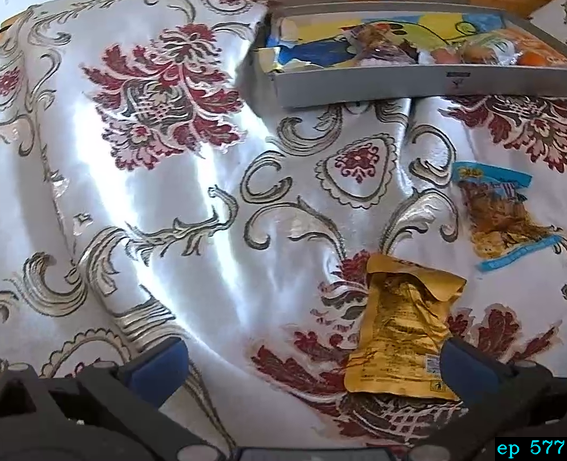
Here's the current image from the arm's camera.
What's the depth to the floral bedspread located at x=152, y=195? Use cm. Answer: 27.3 centimeters.
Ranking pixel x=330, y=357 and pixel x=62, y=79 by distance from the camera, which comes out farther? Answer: Pixel x=62, y=79.
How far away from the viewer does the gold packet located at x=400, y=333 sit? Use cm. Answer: 20.0 centimeters.
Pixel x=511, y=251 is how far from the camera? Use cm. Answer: 24.9 centimeters.
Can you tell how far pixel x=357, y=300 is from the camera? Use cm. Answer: 23.2 centimeters.
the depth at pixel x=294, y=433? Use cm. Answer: 13.5 centimeters.
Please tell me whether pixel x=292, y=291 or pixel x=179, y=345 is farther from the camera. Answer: Pixel x=292, y=291.
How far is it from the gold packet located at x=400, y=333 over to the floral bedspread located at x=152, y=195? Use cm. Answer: 19.1 centimeters.
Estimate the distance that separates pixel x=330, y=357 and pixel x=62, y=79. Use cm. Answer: 30.2 centimeters.
